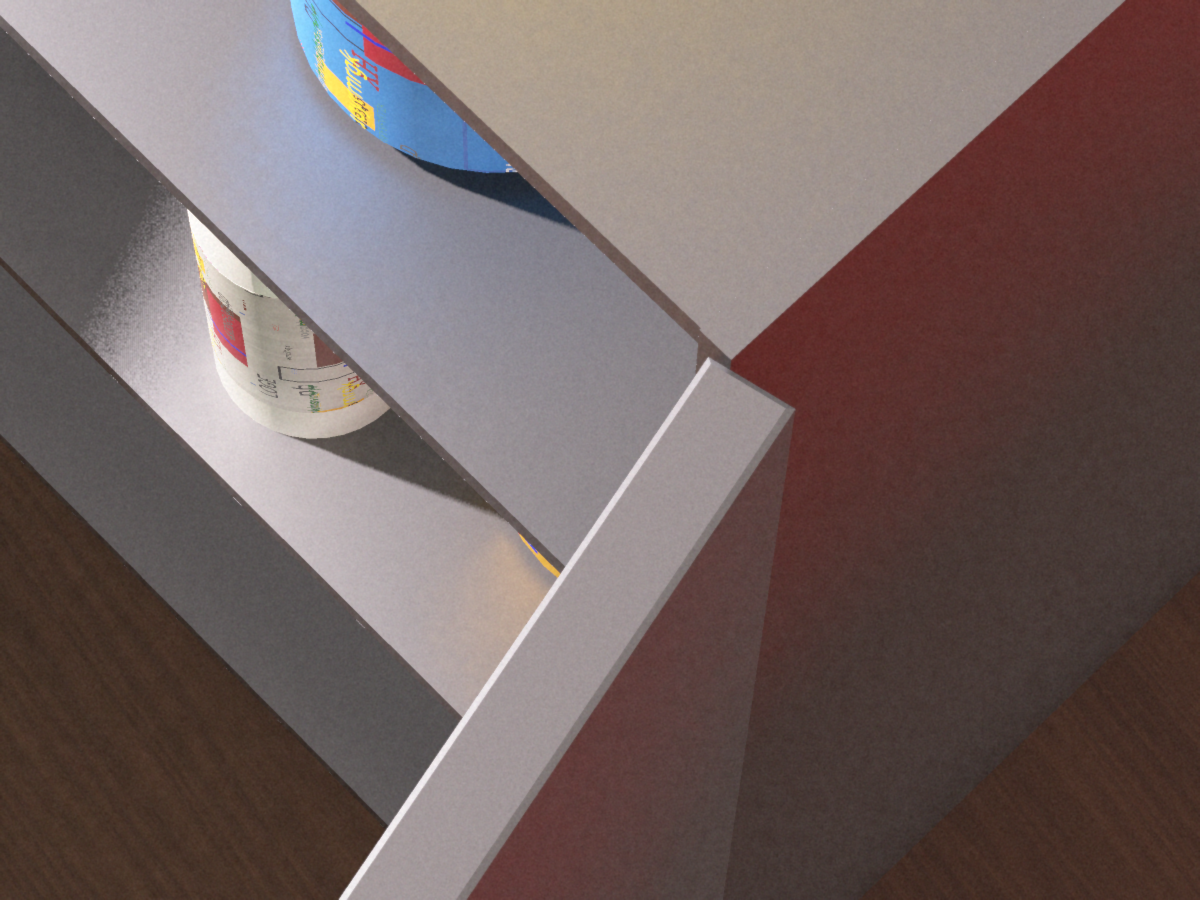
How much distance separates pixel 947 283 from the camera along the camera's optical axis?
0.69 m

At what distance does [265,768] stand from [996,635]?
0.700 feet

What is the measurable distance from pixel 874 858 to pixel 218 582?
6.79 inches

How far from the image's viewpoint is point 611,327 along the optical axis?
79.1cm

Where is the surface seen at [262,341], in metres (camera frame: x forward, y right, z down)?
(0.899, -0.066, -0.021)

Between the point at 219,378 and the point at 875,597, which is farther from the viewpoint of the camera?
the point at 219,378

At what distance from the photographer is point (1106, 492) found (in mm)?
927

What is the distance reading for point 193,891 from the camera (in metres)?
1.08

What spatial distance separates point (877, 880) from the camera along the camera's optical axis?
107.8 centimetres

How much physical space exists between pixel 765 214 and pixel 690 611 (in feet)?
0.18

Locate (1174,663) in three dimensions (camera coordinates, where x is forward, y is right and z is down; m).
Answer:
(1.099, 0.138, 0.051)

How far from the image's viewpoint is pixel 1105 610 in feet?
3.41

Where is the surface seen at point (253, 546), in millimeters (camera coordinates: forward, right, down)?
(1099, -83, 23)

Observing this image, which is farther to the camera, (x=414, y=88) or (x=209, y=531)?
(x=209, y=531)

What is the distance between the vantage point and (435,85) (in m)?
0.64

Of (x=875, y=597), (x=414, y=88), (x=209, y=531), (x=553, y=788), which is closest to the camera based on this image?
(x=553, y=788)

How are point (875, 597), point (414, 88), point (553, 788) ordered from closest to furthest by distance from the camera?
point (553, 788), point (414, 88), point (875, 597)

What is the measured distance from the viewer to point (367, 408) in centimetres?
93.9

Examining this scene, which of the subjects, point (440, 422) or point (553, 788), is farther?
point (440, 422)

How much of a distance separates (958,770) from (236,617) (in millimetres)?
178

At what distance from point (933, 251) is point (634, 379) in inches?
5.10

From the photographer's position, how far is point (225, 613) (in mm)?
1093

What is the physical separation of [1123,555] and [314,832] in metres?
0.21
